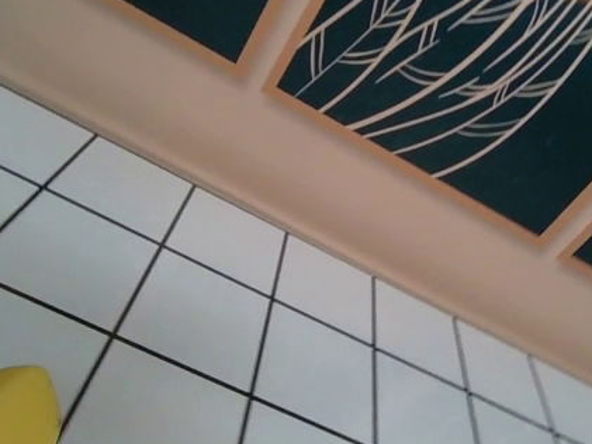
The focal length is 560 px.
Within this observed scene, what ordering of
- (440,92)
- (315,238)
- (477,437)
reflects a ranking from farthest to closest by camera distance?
(315,238)
(440,92)
(477,437)

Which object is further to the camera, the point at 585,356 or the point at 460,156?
the point at 585,356

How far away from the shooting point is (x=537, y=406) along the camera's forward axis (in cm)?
54.0

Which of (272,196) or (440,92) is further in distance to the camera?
(272,196)

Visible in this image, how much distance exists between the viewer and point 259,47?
1.622 feet

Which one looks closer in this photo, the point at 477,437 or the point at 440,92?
the point at 477,437

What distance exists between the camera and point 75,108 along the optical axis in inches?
21.62

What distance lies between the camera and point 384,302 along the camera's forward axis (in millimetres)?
542

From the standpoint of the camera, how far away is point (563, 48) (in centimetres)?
46.0

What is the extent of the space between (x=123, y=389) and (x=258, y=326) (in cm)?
12.1

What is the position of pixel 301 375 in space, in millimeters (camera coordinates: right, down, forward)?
(5, 114, 421)

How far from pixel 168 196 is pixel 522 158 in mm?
333

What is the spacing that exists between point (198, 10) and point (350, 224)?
0.255 metres

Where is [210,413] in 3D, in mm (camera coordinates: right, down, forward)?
(-54, 121, 361)

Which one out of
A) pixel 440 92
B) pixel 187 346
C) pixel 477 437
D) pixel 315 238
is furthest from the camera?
pixel 315 238

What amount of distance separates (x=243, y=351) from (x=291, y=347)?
44mm

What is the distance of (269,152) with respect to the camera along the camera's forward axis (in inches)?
21.64

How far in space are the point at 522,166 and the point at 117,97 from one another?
1.299 feet

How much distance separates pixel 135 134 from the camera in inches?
21.80

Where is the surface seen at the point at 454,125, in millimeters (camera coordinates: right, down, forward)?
(149, -90, 510)

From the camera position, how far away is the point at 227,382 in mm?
384

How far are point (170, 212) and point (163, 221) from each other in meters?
0.014

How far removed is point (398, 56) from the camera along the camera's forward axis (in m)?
0.483
